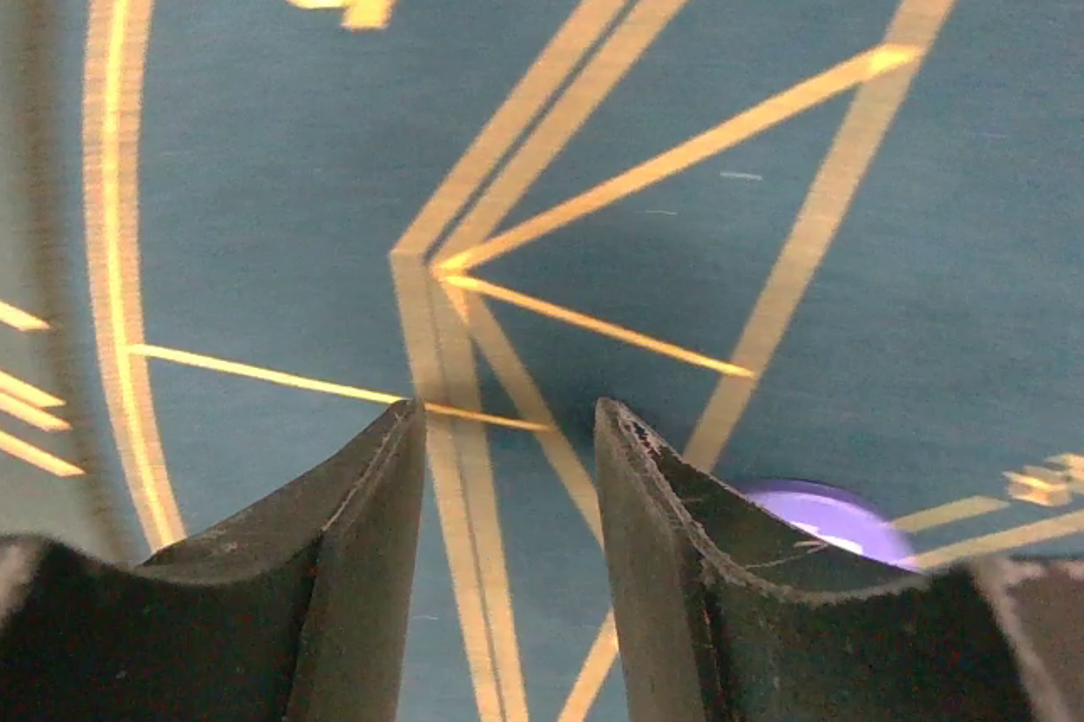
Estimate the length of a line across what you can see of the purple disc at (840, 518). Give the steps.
Real size ≈ 3.6 cm
Edges: (762, 481), (914, 554)
Size in the image = √((914 − 762)² + (554 − 481)²) = 169 px
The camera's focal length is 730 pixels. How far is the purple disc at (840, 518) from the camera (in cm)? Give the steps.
Distance from the camera = focal length × real size ÷ size in the image = 730 × 3.6 ÷ 169 = 15.6 cm
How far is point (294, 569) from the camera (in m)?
0.067
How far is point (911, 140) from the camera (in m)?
0.119
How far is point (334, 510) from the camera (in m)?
0.088
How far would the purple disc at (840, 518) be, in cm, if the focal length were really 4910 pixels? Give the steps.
Distance from the camera = focal length × real size ÷ size in the image = 4910 × 3.6 ÷ 169 = 104.6 cm
